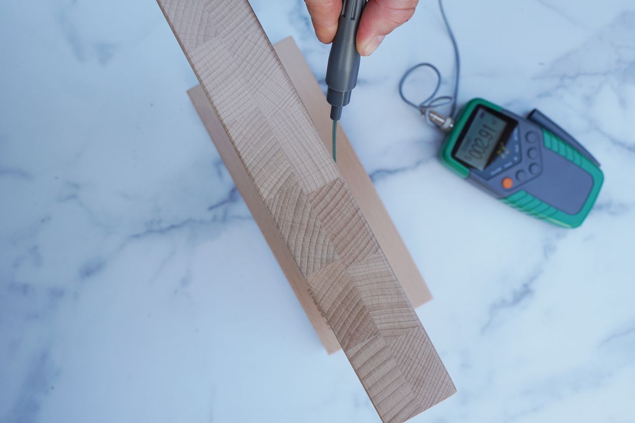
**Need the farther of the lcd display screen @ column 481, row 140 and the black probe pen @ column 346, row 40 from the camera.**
lcd display screen

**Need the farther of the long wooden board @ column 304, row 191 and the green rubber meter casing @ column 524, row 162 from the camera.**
green rubber meter casing

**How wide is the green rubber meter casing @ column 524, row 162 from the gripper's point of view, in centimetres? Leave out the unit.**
8.3

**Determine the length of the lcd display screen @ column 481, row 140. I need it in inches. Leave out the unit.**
2.0

